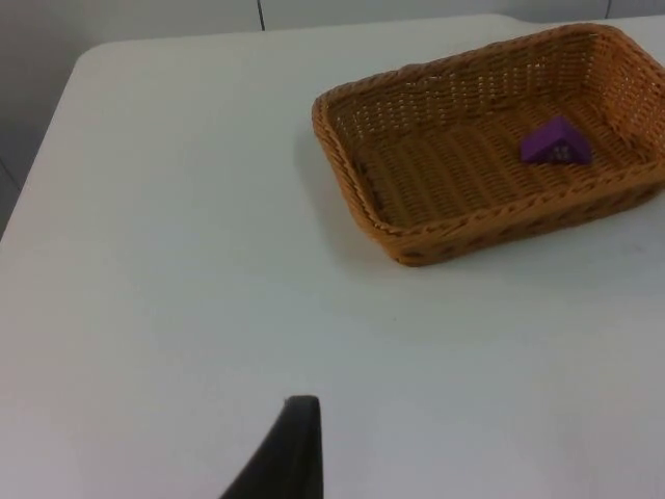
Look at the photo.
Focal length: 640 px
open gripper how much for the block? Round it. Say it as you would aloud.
five centimetres
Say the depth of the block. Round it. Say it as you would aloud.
fifty-six centimetres
